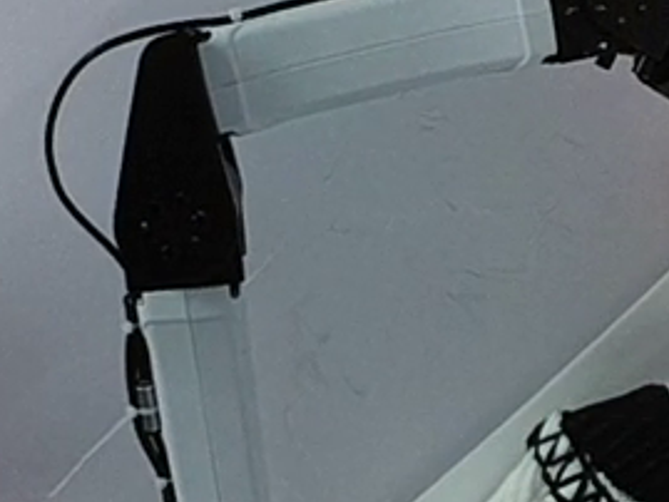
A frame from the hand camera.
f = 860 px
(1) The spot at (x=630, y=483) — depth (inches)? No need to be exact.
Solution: 4 inches.
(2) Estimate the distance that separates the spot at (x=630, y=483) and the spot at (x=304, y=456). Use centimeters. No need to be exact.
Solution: 65 centimeters.
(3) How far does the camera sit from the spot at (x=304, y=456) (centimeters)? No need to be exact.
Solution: 72 centimeters.
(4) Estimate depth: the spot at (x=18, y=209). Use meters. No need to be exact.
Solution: 0.65 meters.
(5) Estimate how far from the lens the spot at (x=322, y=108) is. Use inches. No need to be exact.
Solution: 17 inches.
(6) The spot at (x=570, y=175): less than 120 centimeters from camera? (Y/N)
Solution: Y.
